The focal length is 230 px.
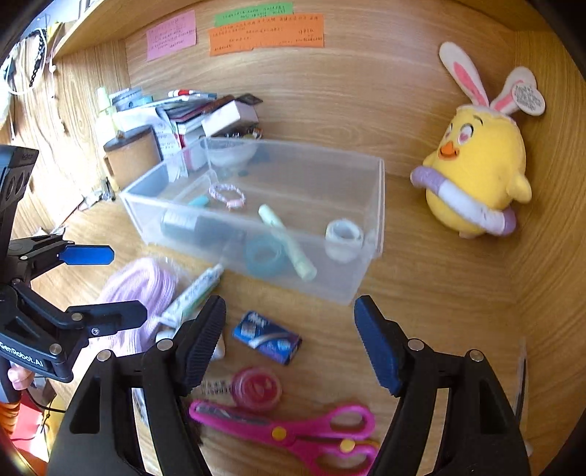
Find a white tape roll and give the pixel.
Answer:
[344, 238]

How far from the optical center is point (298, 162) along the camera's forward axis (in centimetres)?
28.1

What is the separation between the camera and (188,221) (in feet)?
0.598

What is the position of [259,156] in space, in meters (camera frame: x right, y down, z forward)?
(-0.040, -0.118, 0.294)

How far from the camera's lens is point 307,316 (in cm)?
18.4

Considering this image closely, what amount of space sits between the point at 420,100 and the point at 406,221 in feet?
0.656

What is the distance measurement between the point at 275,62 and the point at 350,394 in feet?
1.455

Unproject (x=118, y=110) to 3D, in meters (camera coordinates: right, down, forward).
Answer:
(-0.350, -0.271, 0.303)

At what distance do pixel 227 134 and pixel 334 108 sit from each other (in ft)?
0.610

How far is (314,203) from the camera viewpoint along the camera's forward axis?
0.974ft

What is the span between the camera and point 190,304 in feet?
0.534

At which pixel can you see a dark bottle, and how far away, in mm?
(194, 227), 188 mm

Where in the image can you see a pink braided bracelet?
(227, 194)

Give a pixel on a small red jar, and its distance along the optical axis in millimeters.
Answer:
(256, 388), 123 millimeters

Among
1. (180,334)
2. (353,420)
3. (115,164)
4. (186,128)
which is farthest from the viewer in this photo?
(186,128)

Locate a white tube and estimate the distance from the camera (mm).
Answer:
(194, 293), 174 mm

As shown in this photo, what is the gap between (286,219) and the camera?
274mm

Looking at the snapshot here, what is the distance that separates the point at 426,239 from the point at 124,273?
0.341 meters

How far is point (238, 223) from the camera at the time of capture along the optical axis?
15.9 cm

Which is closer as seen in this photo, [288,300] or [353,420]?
[353,420]

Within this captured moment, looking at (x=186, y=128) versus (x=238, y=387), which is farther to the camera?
(x=186, y=128)

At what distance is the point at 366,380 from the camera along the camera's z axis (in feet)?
0.460

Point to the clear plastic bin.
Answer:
[366,256]
